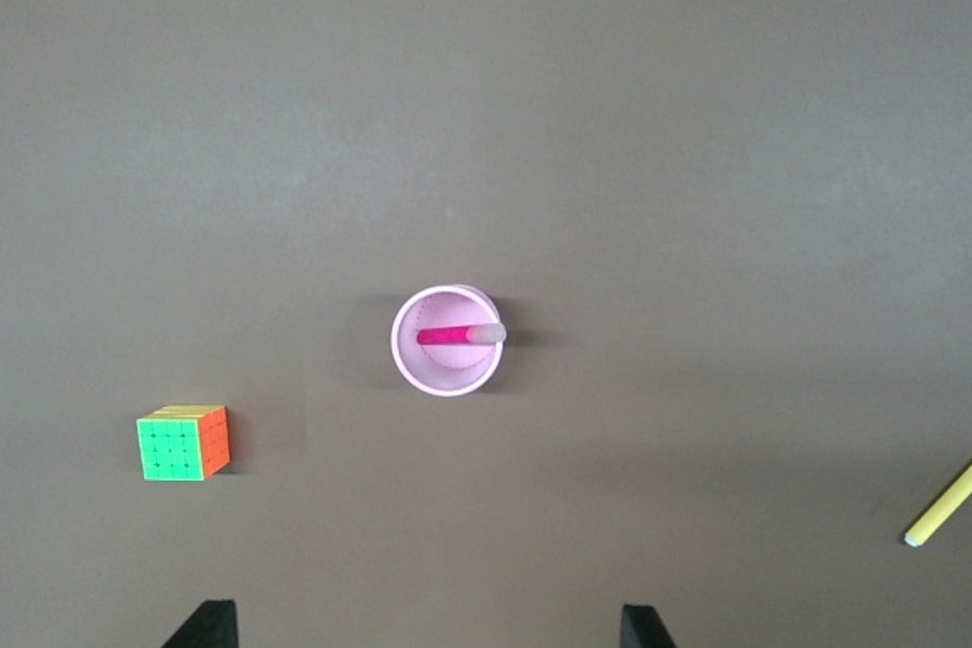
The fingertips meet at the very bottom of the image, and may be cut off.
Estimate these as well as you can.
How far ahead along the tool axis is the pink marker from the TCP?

Something like 39 centimetres.

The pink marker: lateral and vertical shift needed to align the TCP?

Needs 0 centimetres right and 8 centimetres up to point at the pink marker.

